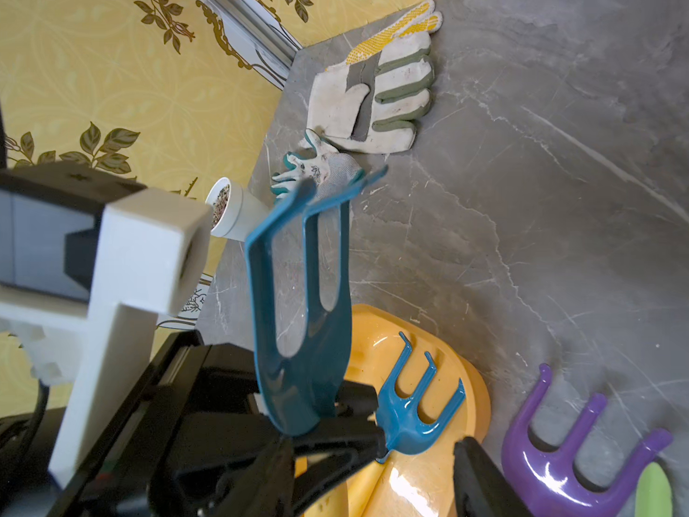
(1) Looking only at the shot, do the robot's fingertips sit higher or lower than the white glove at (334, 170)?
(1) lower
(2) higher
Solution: 1
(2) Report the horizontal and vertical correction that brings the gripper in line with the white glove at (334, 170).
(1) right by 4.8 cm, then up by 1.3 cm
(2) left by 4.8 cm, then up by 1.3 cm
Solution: 2
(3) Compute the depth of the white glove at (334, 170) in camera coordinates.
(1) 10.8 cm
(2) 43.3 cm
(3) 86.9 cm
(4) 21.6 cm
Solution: 2
